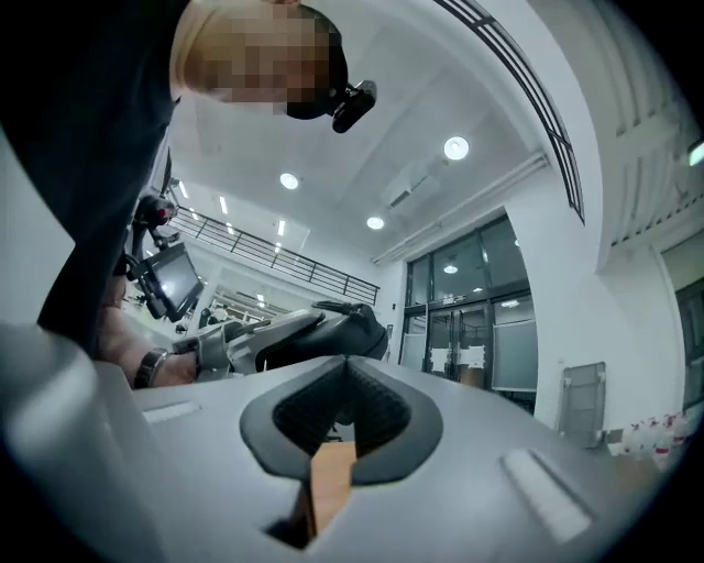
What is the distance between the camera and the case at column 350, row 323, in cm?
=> 13.4 centimeters
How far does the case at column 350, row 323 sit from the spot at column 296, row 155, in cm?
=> 433.9 centimeters
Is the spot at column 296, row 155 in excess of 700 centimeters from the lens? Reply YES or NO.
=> NO
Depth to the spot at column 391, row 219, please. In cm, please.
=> 441.1 centimeters
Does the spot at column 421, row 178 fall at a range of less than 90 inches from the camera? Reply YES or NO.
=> NO
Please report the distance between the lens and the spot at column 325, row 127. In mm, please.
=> 2695 millimeters
